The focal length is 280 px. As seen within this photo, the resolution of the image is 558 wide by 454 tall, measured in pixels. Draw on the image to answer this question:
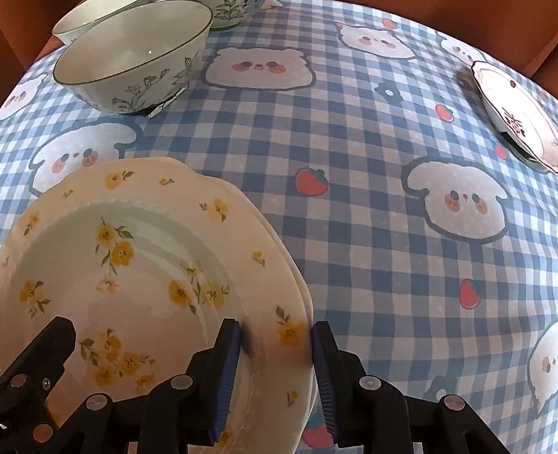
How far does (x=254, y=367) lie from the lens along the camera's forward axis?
105 mm

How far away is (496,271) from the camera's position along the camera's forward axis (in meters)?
0.177

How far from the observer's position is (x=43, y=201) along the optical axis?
12.7 centimetres

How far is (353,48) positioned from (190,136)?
0.211m

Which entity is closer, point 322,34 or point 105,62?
point 105,62

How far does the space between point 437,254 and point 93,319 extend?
0.739ft

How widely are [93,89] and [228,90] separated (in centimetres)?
11.7

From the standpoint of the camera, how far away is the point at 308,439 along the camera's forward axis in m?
0.128

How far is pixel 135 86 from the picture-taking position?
146 millimetres

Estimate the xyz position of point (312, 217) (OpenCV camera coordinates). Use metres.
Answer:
(0.021, -0.006, 0.180)

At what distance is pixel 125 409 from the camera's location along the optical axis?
0.204 ft

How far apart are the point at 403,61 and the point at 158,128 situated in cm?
27.5

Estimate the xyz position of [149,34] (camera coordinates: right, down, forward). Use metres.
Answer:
(-0.108, -0.170, 0.184)

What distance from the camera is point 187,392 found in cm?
6.8

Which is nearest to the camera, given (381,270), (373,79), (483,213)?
(381,270)

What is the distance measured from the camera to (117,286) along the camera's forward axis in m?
0.136

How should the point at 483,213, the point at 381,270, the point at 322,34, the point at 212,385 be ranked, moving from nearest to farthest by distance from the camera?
the point at 212,385 < the point at 381,270 < the point at 483,213 < the point at 322,34

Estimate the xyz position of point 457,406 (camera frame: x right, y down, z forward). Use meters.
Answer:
(0.054, 0.051, 0.059)

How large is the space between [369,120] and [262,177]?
109 mm

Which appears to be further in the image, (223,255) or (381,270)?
(381,270)

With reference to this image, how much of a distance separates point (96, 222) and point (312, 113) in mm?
174

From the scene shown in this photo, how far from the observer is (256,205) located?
0.180m

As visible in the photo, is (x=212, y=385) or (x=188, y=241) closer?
(x=212, y=385)
